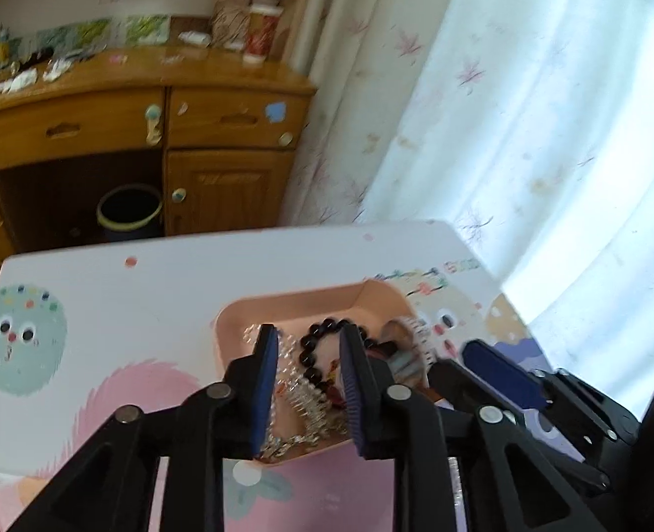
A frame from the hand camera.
3D dist the surface at 436,308 to the surface at 76,114 - 0.755 m
the surface at 372,5 z distance from camera - 0.463 m
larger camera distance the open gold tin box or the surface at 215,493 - open gold tin box not visible
white table (x, y) - 107,298
shallow pink tray (x, y) - 296,299
